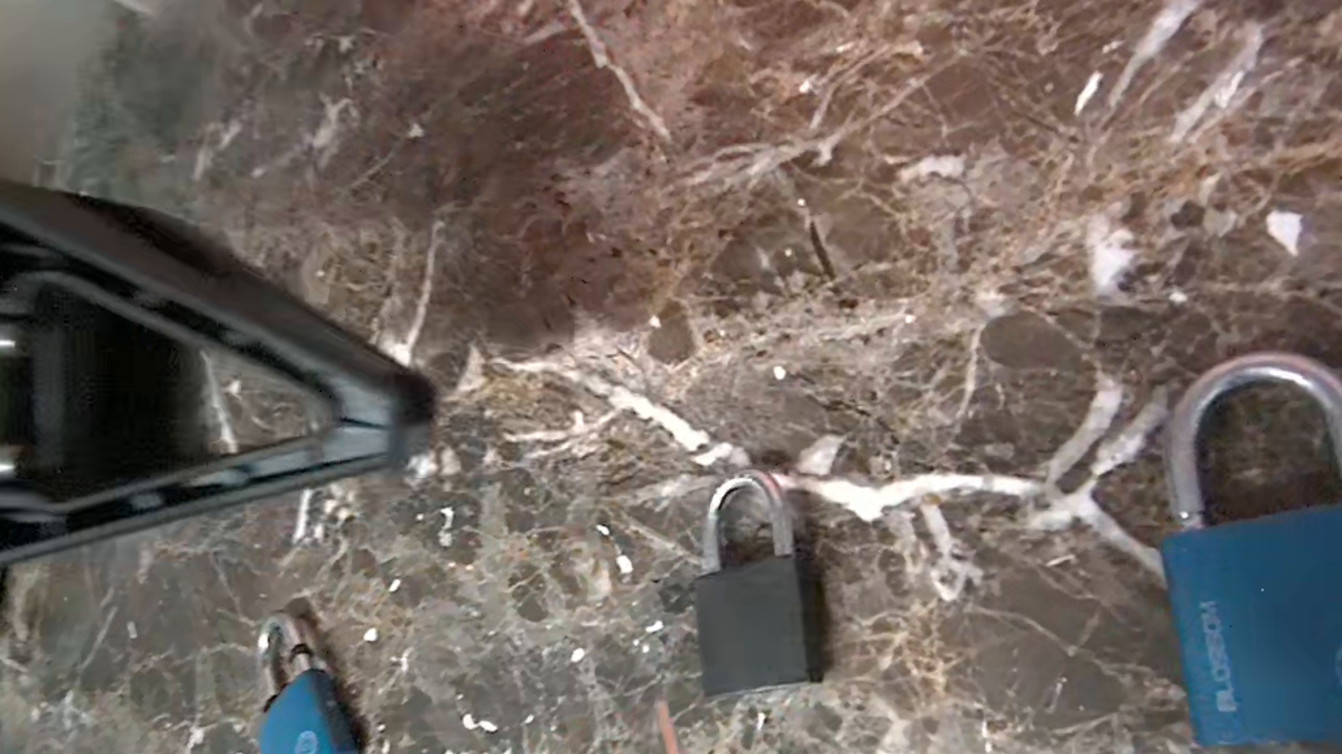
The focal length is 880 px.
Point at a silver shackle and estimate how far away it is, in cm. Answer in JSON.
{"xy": [1302, 373], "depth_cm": 14.9}
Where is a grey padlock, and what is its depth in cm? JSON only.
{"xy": [755, 600], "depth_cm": 20.4}
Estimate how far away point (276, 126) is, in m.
0.39
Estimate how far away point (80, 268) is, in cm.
15.9
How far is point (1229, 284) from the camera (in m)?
0.17
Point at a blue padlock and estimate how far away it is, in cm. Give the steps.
Position in the image: (1302, 594)
Opposite edges: (1260, 353), (1331, 738)
Size in pixels = √((1331 − 1260)² + (738 − 353)²) = 391 px
Real size ≈ 6.1 cm
Depth = focal length × real size / size in pixels = 880 × 6.1 / 391 = 13.7 cm
